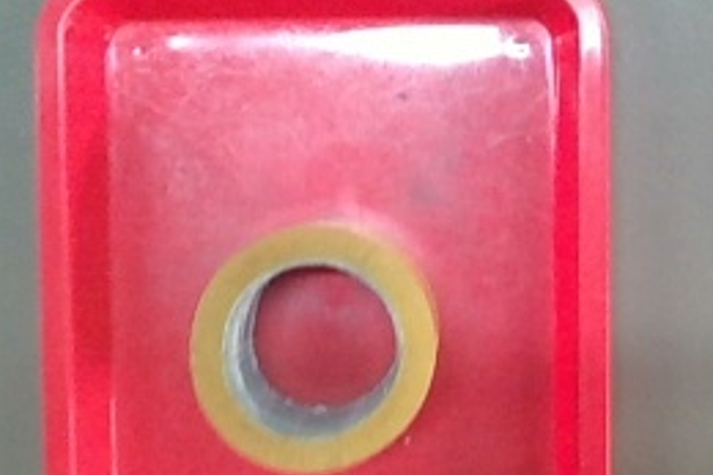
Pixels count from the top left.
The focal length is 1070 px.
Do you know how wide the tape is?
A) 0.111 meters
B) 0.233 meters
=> A) 0.111 meters
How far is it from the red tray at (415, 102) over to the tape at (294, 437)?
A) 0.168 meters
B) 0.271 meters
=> A) 0.168 meters
